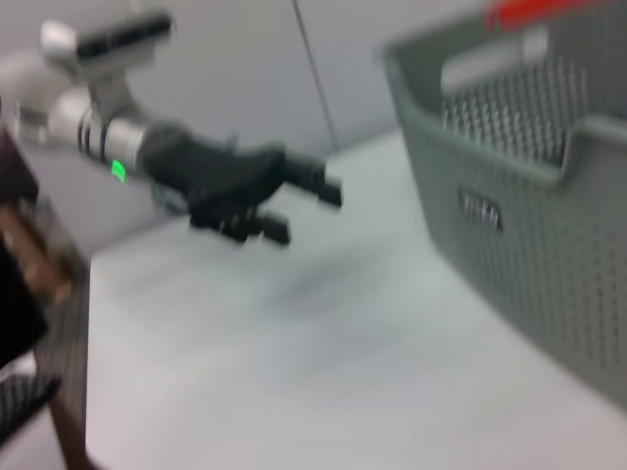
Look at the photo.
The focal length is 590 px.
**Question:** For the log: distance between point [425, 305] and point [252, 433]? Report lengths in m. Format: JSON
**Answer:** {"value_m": 0.183}

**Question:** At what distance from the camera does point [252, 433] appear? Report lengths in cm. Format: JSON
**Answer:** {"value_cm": 44.3}

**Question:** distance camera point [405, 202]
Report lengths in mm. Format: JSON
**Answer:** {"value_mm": 711}

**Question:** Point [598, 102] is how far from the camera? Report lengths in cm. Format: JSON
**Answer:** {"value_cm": 59.1}

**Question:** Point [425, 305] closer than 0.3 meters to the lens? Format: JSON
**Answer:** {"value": false}

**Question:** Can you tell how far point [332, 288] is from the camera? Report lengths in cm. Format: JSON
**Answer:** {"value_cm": 58.6}

